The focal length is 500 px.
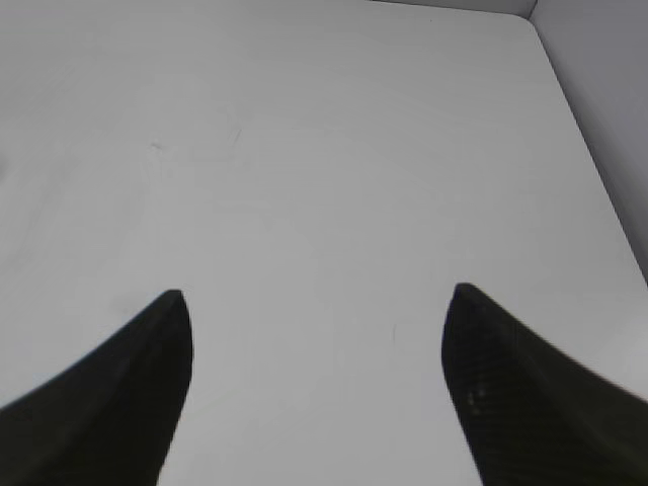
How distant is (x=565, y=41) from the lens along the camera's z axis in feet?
1.844

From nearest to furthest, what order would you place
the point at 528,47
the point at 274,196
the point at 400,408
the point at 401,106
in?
1. the point at 400,408
2. the point at 274,196
3. the point at 401,106
4. the point at 528,47

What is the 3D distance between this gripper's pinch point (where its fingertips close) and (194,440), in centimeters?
21.4

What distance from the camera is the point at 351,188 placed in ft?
1.399

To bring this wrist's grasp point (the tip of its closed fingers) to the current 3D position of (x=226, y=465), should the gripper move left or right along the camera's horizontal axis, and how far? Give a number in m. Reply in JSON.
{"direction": "left", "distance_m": 0.056}

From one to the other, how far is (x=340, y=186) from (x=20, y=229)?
0.811 ft

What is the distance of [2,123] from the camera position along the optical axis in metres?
0.435

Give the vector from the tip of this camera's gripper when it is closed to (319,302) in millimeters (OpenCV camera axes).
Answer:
(-4, 30, 236)

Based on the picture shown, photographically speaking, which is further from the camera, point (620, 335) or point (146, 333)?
point (620, 335)

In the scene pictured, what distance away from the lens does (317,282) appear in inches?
14.42

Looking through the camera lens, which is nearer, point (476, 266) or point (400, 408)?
point (400, 408)

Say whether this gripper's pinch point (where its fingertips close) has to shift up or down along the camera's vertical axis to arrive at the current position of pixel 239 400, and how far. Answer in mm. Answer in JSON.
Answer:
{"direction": "down", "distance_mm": 84}

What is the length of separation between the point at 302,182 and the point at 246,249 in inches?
3.26

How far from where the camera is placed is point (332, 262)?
37.8 centimetres

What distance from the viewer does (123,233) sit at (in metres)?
0.377

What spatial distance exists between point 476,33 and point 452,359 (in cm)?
56.3

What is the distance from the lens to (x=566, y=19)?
1.842 feet

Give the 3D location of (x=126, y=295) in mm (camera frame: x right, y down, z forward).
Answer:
(-139, 49, 346)

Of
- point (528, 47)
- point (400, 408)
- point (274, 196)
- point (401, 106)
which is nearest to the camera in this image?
point (400, 408)

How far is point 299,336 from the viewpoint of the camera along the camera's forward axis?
339 millimetres

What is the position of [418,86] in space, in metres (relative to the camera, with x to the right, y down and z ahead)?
(0.097, -0.145, 0.522)

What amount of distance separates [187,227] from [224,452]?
0.168 meters

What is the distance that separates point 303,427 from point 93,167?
0.270 meters

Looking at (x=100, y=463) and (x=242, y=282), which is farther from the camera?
(x=242, y=282)

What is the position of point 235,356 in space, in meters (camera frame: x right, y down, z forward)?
(-0.060, 0.087, 0.327)

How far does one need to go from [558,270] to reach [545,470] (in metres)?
0.350

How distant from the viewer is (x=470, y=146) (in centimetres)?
47.3
